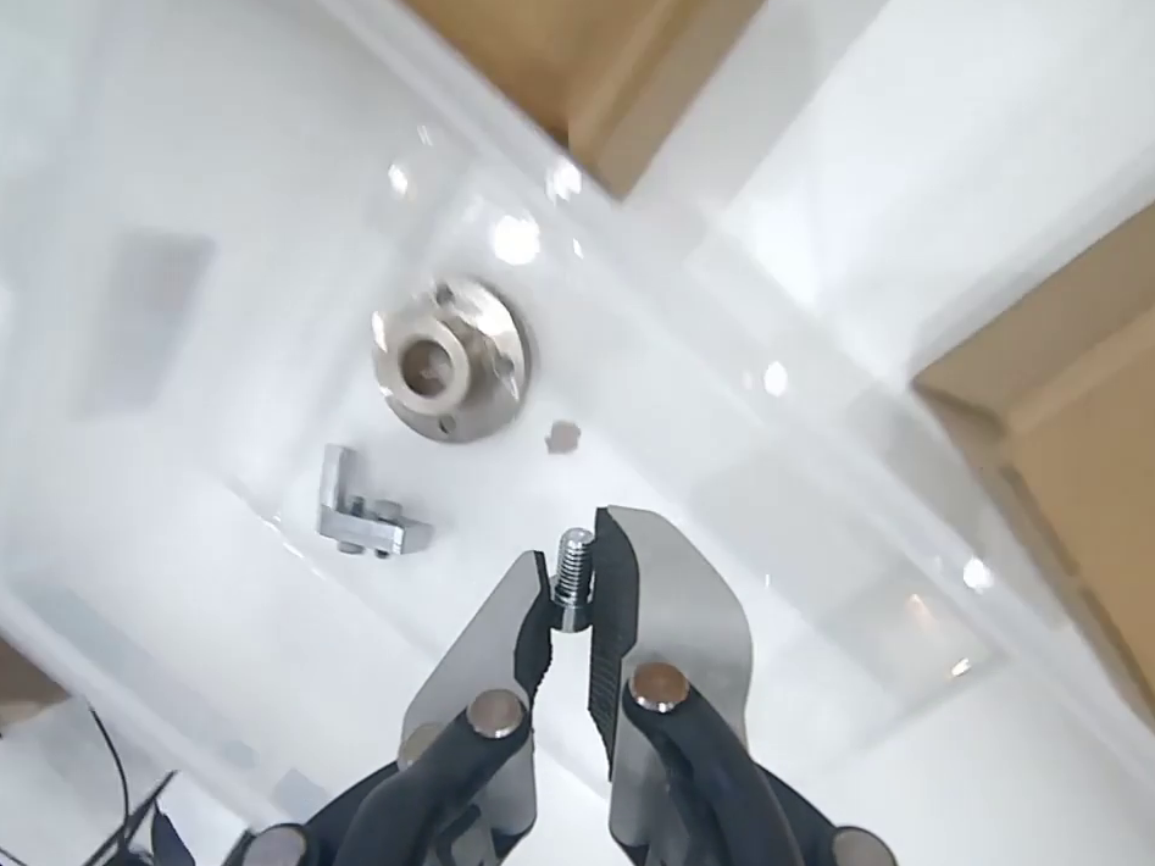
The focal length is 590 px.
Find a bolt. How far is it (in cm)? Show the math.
Position in the image: (571, 604)
Endpoints: (569, 632), (572, 527)
Apparent span = √((572 - 569)² + (632 - 527)²) = 105 px
Physical span ≈ 2.1 cm
Distance = focal length × physical span / apparent span = 590 × 2.1 / 105 = 11.8 cm
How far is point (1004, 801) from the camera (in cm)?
23.7
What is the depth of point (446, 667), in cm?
9.7
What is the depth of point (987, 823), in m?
0.24
